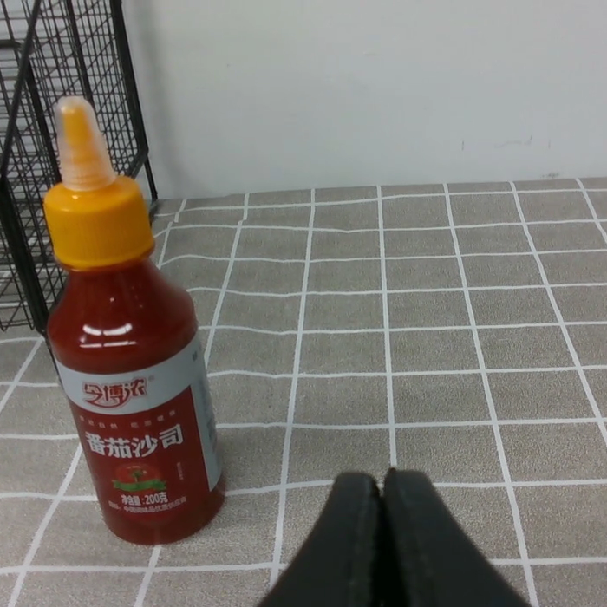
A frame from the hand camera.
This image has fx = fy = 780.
Operator: Hey, how wide's the red sauce bottle?
A: 26 mm B: 51 mm C: 102 mm
Robot: B
Operator: Please report the distance between the lens and the red sauce bottle.
A: 72 mm B: 273 mm C: 140 mm D: 531 mm
Robot: B
